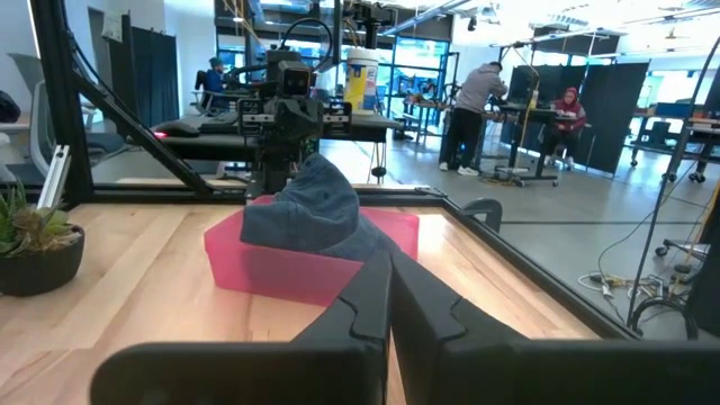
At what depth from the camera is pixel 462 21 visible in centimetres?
518.9

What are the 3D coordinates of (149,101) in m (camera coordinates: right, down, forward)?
(-2.603, -1.281, 4.534)

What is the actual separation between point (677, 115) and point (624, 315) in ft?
13.275

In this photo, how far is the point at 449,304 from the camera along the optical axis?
7.2 cm

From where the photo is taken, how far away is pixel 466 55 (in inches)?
209.19

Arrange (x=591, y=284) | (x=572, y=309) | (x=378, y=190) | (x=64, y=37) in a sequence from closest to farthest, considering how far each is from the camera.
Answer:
1. (x=572, y=309)
2. (x=64, y=37)
3. (x=378, y=190)
4. (x=591, y=284)

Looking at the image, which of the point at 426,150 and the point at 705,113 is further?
the point at 426,150

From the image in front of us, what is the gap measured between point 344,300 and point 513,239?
3087 millimetres

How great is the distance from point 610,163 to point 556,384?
228.91 inches

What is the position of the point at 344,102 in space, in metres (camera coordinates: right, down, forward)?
(-0.021, -0.170, 0.612)

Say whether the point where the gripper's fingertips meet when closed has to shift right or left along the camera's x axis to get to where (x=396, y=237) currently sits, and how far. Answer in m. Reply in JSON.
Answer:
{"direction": "right", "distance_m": 0.053}

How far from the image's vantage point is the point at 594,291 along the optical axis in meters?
2.204

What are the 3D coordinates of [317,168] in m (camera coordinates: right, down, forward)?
(-0.054, -0.050, 0.503)

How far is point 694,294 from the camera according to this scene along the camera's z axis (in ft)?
6.265

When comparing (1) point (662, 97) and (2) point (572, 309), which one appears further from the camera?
(1) point (662, 97)

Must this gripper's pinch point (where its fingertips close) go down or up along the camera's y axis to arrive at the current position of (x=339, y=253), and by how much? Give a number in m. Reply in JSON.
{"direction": "down", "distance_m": 0.040}

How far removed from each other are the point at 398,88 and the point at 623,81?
2.851 metres

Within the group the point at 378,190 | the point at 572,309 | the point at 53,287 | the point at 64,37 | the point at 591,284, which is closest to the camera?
the point at 53,287

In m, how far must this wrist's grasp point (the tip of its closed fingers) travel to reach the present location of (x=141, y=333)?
0.351

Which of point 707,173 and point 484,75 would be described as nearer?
point 484,75

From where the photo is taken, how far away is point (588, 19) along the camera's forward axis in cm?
484.9

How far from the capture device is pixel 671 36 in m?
4.590

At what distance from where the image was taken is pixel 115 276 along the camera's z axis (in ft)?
1.480

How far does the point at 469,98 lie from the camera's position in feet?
14.147

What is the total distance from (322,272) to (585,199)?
4496 millimetres

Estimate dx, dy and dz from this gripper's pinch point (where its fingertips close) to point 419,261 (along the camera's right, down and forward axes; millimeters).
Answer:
(84, 70, 454)

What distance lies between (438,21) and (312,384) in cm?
594.6
